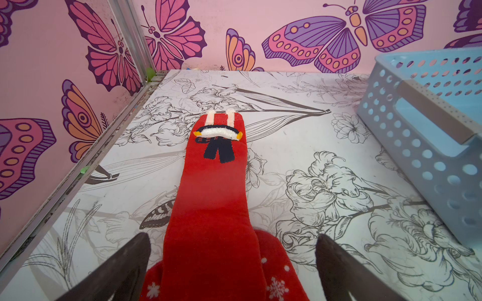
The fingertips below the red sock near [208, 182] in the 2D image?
Yes.
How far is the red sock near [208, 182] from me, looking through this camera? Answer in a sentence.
In this image, the depth of the red sock near [208, 182] is roughly 18.7 cm.
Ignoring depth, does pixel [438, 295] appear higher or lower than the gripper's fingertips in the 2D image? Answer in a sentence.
In the 2D image, pixel [438, 295] appears lower than the gripper's fingertips.
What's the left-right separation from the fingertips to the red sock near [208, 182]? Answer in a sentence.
The lateral move that lines the hand up with the red sock near [208, 182] is 2.7 cm to the left.
